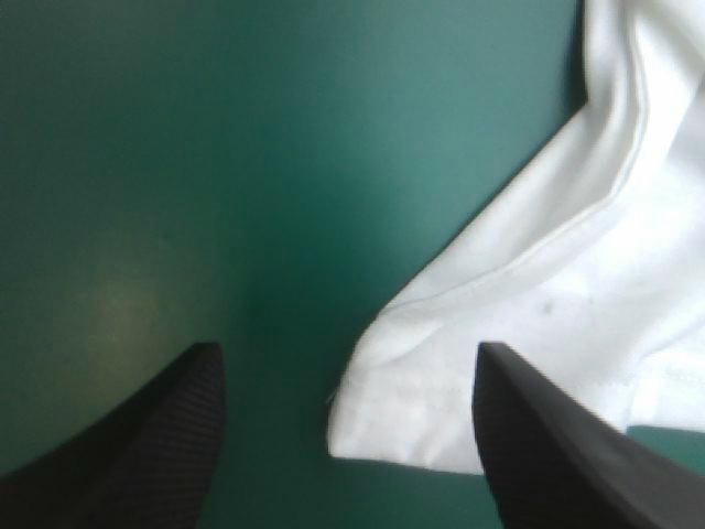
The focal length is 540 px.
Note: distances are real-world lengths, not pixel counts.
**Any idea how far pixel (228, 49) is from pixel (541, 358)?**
Roughly 12.8 cm

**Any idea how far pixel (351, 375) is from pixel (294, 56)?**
Roughly 9.4 cm

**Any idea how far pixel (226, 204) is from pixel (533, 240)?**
Roughly 9.0 cm

